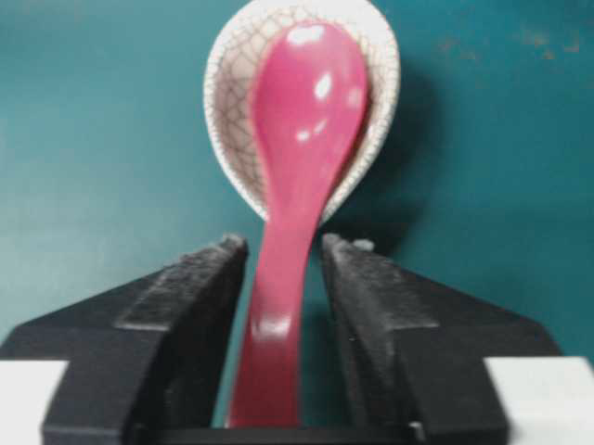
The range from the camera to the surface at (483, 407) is 8.2 cm.
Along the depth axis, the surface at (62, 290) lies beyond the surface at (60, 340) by 10.8 cm.
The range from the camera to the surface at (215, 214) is 20.5 cm.
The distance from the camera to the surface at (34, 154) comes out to 22.5 cm.
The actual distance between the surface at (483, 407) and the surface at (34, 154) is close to 19.5 cm.
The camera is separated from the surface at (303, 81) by 20.0 cm.
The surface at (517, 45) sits 21.7 cm from the camera.
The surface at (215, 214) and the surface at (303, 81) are 5.3 cm apart.
